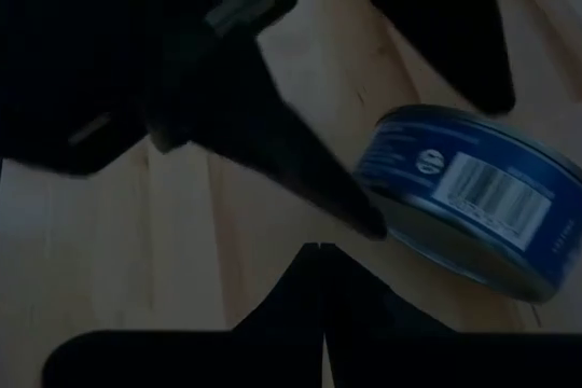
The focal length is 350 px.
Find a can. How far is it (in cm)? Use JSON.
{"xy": [483, 197], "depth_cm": 9.7}
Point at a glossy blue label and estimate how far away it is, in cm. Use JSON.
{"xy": [440, 160], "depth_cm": 10.1}
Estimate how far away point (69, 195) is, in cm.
26.4
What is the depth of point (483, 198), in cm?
9.6
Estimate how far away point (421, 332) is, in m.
0.056
